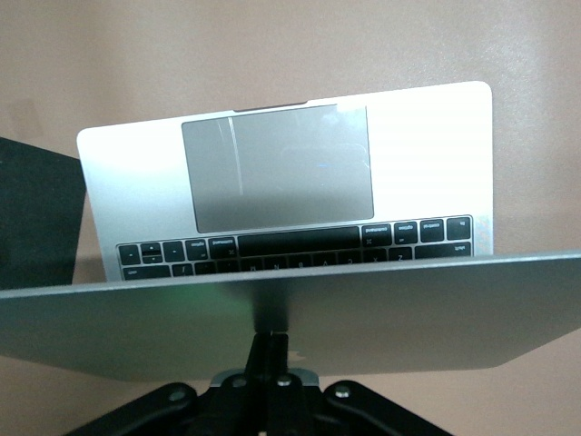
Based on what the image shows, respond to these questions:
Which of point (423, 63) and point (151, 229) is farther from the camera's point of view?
point (151, 229)

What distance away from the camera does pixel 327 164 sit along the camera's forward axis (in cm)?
25.6

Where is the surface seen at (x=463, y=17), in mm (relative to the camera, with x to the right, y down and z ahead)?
(115, -138, 236)

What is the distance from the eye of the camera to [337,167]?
0.26 m

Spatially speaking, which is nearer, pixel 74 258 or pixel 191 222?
pixel 191 222

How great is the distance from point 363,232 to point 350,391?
0.16 meters

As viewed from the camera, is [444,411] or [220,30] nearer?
[220,30]

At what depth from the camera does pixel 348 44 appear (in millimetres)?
246

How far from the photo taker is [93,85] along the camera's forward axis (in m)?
0.27

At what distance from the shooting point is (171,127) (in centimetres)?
26.1

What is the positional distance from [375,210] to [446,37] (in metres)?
0.13

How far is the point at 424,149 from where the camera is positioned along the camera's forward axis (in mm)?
248

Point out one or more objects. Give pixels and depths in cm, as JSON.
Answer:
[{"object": "trackpad", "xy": [277, 177], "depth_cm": 26.1}, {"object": "lid", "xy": [290, 319], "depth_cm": 14.9}]

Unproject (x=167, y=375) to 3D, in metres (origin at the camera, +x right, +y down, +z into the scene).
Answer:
(-0.098, 0.120, 0.273)

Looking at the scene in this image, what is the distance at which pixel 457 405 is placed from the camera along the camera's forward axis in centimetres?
28.4

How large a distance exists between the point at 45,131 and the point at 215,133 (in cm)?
14.2

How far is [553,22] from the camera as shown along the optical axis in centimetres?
23.1

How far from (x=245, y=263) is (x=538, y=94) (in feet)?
0.79
